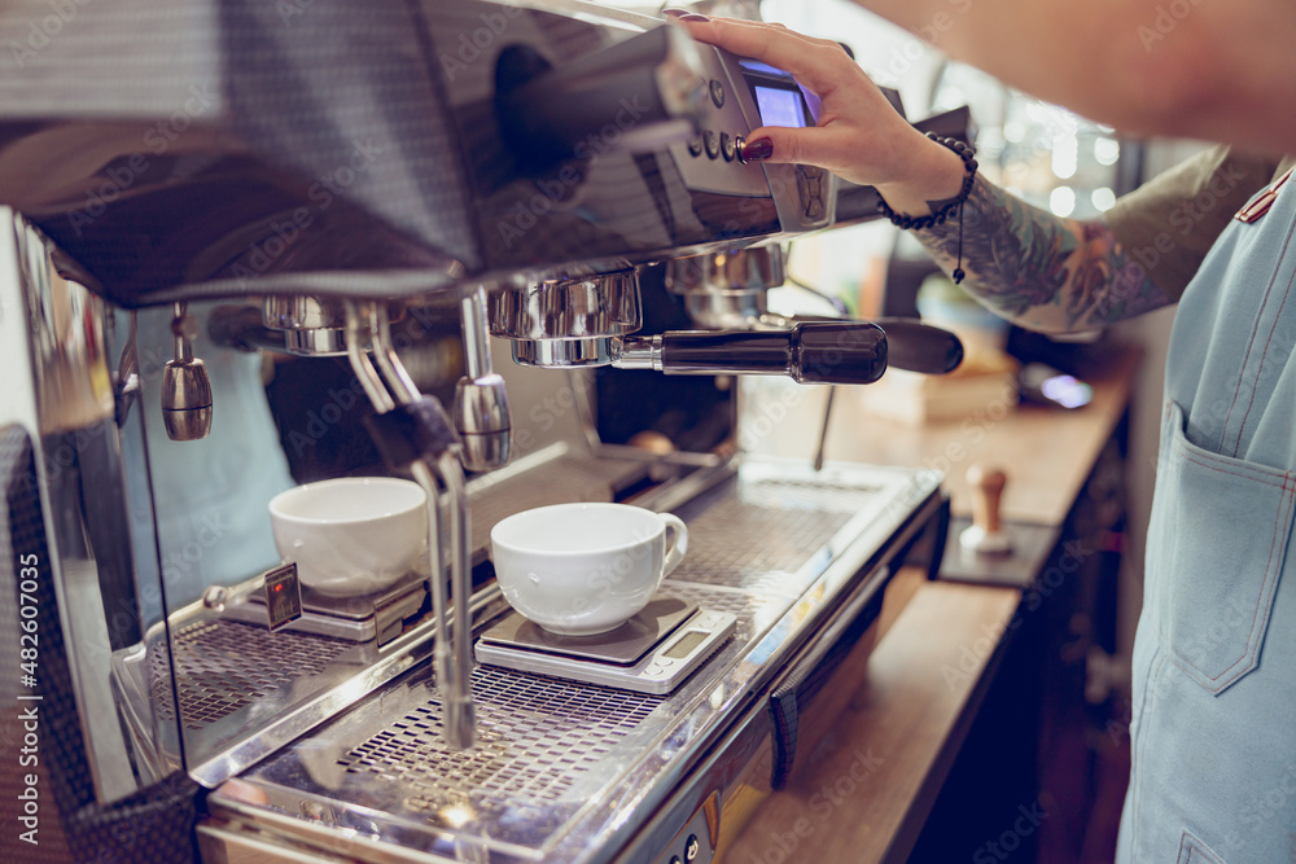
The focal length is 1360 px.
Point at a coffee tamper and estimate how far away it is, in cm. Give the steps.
Pixel: (985, 513)
Edges: (984, 468), (986, 553)
Size in pixels = √((986 - 984)² + (553 - 468)²) = 85 px
True size ≈ 8.6 cm
Depth = focal length × true size / size in pixels = 1360 × 8.6 / 85 = 137.6 cm
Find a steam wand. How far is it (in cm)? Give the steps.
Pixel: (447, 496)
Edges: (377, 306), (471, 745)
Size in pixels = √((471 - 377)² + (745 - 306)²) = 449 px
True size ≈ 21.3 cm
Depth = focal length × true size / size in pixels = 1360 × 21.3 / 449 = 64.5 cm
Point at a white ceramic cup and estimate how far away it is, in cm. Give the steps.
Pixel: (586, 562)
Edges: (495, 575), (687, 549)
Size in pixels = √((687 - 495)² + (575 - 549)²) = 194 px
True size ≈ 11.2 cm
Depth = focal length × true size / size in pixels = 1360 × 11.2 / 194 = 78.5 cm
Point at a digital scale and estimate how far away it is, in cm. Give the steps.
Pixel: (616, 649)
Edges: (478, 654), (732, 631)
Size in pixels = √((732 - 478)² + (654 - 631)²) = 255 px
True size ≈ 15.0 cm
Depth = focal length × true size / size in pixels = 1360 × 15.0 / 255 = 80.0 cm
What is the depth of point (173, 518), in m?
0.75
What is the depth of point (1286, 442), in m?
0.81
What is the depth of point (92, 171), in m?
0.65
